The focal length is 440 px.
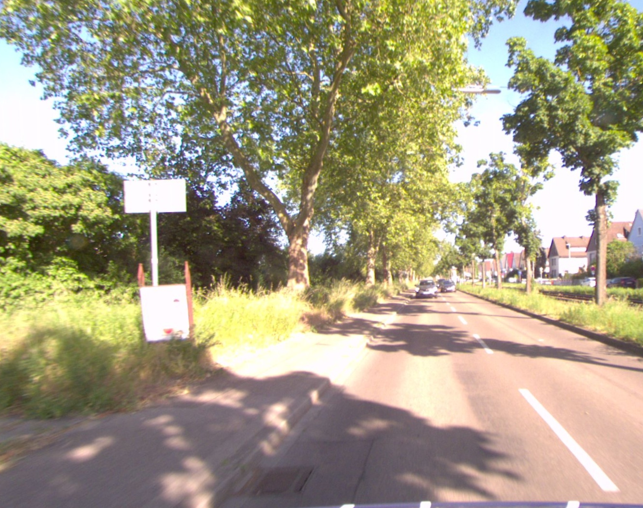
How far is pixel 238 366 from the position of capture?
8.28 m

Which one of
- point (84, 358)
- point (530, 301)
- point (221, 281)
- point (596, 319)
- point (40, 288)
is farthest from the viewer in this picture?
point (221, 281)

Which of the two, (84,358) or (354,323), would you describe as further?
(354,323)

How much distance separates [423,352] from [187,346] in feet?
16.3

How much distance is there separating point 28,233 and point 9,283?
5.57 ft

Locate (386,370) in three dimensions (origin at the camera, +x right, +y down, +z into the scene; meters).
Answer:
(1.28, 2.17, 8.02)

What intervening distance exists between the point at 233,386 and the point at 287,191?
30.5 meters

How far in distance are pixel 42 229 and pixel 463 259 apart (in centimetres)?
5550

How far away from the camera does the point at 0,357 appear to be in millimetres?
6669

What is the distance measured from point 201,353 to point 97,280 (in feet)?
30.8

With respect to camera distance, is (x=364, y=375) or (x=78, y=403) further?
(x=364, y=375)

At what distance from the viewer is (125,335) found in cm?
813

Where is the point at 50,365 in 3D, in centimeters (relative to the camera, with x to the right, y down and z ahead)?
(-324, 143, 641)

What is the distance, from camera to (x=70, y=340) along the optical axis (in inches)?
280

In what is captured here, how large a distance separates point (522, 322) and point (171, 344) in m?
11.9

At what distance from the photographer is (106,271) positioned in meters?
15.8

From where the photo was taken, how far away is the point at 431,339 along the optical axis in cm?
1163

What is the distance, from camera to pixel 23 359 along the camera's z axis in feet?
19.1

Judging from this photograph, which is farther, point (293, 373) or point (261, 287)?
point (261, 287)

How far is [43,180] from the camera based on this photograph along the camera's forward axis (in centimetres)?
1302

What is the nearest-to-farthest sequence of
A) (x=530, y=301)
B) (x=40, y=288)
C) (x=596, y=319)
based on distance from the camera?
(x=596, y=319) < (x=40, y=288) < (x=530, y=301)

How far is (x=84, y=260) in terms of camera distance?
1528 centimetres

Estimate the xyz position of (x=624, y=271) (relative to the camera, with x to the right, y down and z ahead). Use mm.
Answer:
(38015, 1990, 47603)
